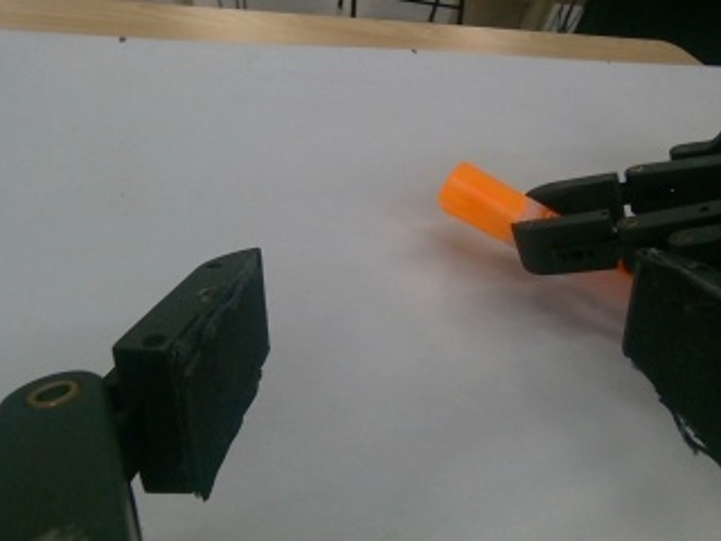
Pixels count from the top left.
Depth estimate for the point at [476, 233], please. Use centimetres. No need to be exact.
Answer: The depth is 25 cm.
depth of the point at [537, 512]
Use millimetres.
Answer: It's 158 mm away.
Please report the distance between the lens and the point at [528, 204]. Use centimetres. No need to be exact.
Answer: The point at [528, 204] sits about 21 cm away.
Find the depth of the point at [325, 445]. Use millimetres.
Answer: Roughly 164 mm from the viewpoint.
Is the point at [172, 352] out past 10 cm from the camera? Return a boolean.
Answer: False
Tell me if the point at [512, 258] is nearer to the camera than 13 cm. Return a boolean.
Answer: False
